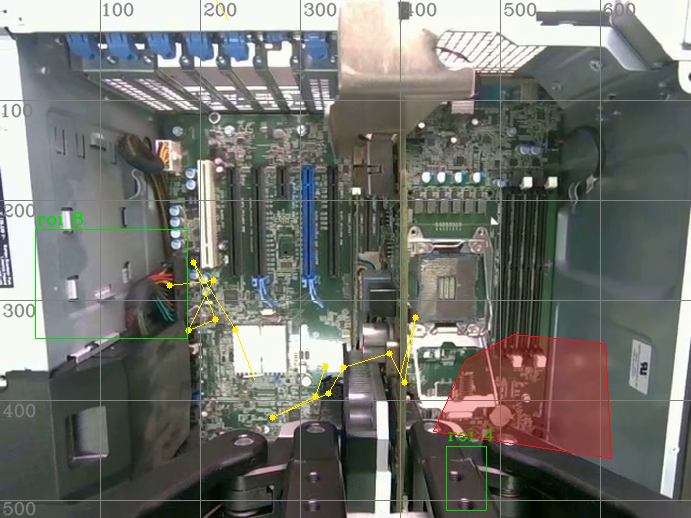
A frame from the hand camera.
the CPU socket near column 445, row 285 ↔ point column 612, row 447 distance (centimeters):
15.9
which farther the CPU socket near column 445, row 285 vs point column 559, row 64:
CPU socket near column 445, row 285
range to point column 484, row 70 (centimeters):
29.9
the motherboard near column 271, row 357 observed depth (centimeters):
35.9
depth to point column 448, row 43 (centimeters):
22.1
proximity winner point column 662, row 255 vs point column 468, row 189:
point column 662, row 255
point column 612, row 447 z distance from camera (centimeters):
27.4
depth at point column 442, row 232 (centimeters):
35.3
